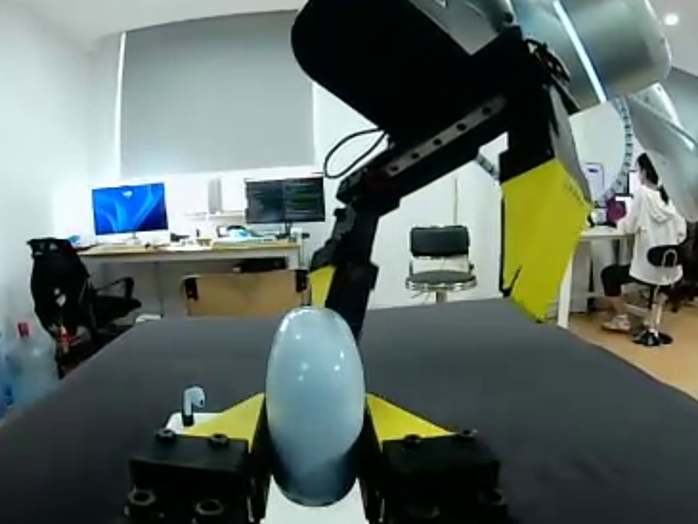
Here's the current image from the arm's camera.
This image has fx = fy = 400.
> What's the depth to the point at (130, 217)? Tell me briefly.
The point at (130, 217) sits about 2.42 meters away.
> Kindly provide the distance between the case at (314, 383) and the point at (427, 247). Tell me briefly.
I get 2.01 meters.
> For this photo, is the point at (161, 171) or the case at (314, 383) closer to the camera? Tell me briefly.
I'd say the case at (314, 383).
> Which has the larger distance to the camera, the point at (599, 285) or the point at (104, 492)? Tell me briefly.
The point at (599, 285) is the more distant one.
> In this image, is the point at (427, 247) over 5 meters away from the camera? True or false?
false
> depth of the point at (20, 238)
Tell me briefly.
Depth: 1.87 meters.
